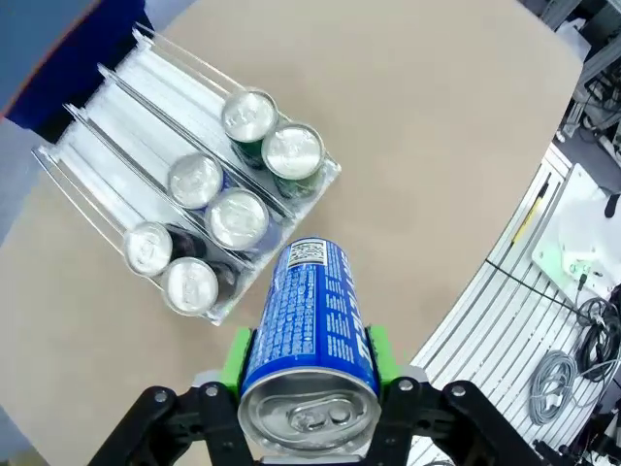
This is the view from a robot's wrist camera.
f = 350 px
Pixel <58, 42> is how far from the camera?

21.6 centimeters.

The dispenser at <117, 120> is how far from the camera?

43.5 centimeters.

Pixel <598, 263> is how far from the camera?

47.9 centimeters.

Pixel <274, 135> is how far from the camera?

29.2 centimeters.

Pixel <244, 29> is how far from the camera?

45.2 centimeters.

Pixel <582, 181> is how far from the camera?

56.9 centimeters.

